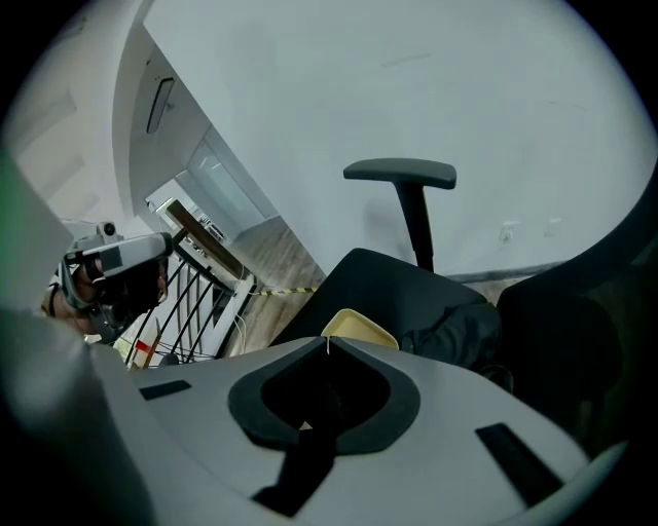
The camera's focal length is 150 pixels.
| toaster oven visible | 0 |
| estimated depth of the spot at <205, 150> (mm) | 2409 |
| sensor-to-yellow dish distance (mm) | 375 |
